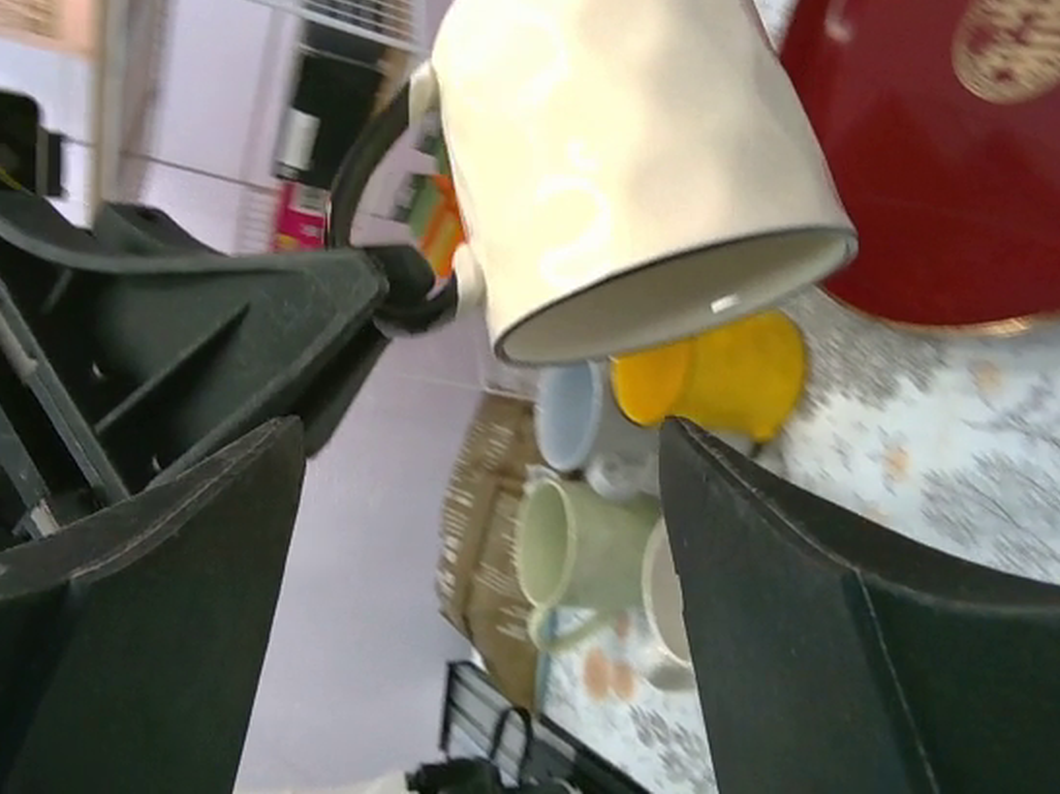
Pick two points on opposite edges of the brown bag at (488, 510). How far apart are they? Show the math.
Actual span ≈ 26.4 cm
Edges: (487, 670), (490, 395)
Apparent span = sqrt((490 - 487)^2 + (670 - 395)^2) = 275 px
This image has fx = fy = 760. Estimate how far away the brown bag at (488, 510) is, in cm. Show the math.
Distance = focal length * actual span / apparent span = 760 * 26.4 / 275 = 73.0 cm
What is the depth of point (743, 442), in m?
0.449
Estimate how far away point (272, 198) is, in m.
0.749
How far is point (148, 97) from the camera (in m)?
0.552
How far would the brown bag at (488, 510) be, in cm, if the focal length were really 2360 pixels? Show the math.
Distance = focal length * actual span / apparent span = 2360 * 26.4 / 275 = 226.6 cm
